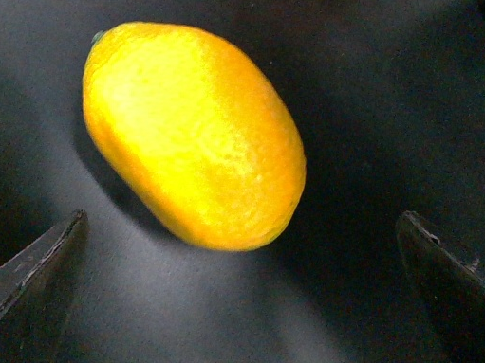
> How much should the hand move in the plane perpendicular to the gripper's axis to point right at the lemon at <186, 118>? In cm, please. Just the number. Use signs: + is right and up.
(-1.4, 2.7)
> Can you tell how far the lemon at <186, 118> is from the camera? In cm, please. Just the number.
9.4
